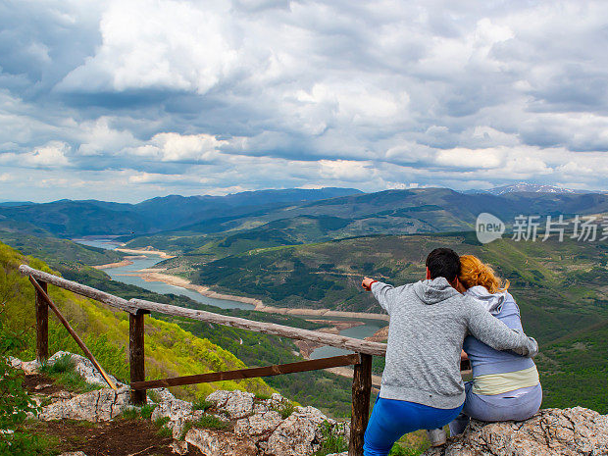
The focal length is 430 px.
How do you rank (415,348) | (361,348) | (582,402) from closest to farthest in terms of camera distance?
(415,348)
(361,348)
(582,402)

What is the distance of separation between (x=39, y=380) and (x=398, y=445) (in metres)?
6.12

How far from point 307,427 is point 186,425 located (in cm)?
166

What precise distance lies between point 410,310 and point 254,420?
3404 mm

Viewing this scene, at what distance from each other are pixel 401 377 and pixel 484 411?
1.01 metres

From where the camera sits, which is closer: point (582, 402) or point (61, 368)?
point (61, 368)

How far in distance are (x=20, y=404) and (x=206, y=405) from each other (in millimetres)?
3531

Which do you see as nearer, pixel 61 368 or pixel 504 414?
pixel 504 414

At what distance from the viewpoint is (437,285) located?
12.1ft

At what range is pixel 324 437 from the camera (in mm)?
5731

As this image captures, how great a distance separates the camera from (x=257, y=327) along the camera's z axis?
5222 millimetres

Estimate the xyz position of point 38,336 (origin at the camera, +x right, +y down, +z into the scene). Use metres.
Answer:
(-5.04, 2.07, 8.13)

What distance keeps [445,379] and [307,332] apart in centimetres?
159

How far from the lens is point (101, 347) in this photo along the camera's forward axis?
10.2 metres

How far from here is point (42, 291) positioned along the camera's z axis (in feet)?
25.6

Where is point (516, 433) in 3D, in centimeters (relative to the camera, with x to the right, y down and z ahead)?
(201, 195, 407)

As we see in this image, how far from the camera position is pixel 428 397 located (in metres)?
3.61

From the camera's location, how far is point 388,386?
3743 mm

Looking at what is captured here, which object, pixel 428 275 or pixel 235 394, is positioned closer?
pixel 428 275

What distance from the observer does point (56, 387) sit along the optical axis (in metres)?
7.14

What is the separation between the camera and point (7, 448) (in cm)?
347

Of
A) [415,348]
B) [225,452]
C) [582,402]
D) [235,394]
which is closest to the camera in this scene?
[415,348]

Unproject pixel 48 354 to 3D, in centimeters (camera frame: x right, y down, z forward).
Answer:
(-502, 249, 842)
